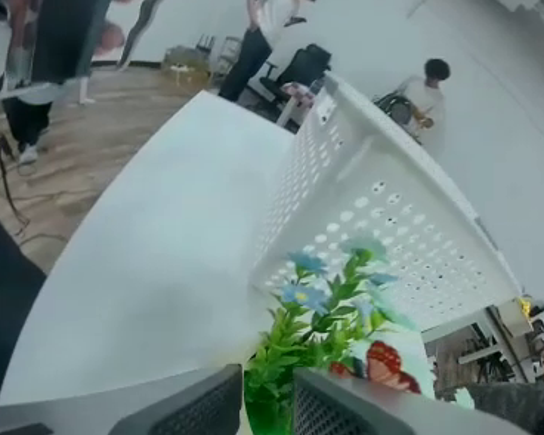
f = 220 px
Quick one: depth of the spot at pixel (64, 324)? [mm] Just the number. 138
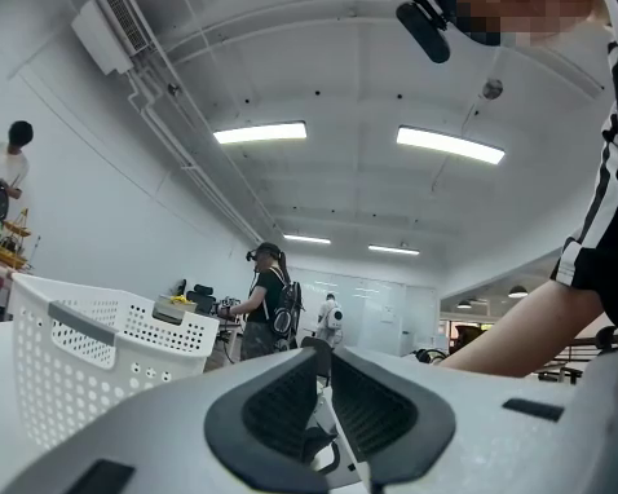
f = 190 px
Quick one: depth of the spot at pixel (402, 214)? [mm] Just the number. 4355
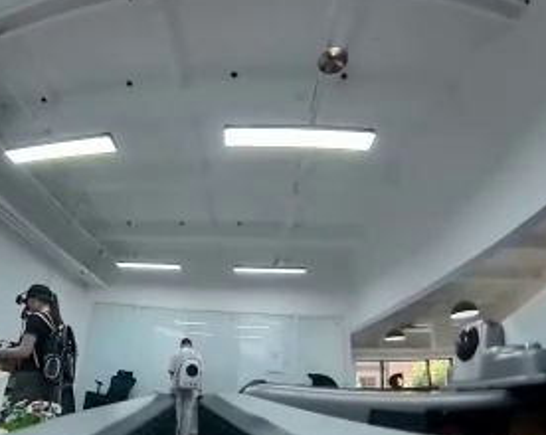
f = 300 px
Quick one: depth of the spot at pixel (281, 101)? [mm] Just the number. 3112
